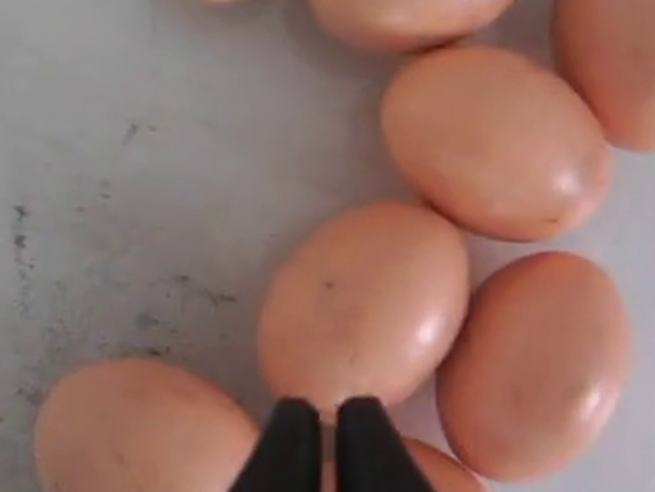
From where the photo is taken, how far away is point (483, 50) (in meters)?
0.206

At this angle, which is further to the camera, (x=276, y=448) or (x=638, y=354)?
(x=638, y=354)

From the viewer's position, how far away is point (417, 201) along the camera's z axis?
0.238 metres

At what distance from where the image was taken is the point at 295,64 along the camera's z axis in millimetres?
234

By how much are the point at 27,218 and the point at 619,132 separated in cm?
15.0

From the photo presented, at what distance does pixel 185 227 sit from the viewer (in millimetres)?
231

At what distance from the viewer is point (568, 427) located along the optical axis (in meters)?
0.203

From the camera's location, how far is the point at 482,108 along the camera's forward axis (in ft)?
0.656

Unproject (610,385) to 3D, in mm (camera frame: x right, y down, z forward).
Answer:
(67, 33, 206)

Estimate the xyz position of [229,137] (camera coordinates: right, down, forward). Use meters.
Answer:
(-0.026, -0.029, 0.232)

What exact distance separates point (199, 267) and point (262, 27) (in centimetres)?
6.7

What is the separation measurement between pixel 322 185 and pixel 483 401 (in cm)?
7.2

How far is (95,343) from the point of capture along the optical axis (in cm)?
22.8

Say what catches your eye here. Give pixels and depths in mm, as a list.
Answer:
- eggs (362, 304): 189 mm

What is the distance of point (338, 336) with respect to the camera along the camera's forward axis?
0.617 ft

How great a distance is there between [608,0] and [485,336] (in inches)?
3.36

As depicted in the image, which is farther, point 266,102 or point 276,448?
point 266,102

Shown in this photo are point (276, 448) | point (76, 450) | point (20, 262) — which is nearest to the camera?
point (276, 448)
